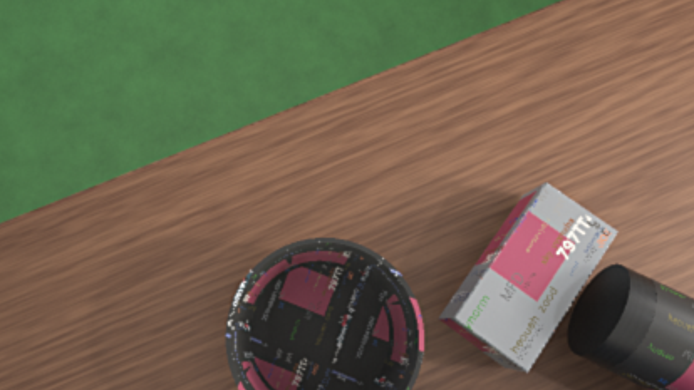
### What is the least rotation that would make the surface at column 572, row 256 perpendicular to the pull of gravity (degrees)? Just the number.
0

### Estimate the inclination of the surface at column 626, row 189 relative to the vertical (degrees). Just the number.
90

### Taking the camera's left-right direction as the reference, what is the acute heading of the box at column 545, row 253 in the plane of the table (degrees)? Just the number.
54

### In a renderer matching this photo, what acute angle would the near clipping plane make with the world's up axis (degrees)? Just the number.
76

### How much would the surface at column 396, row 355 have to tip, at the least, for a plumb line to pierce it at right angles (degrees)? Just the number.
82

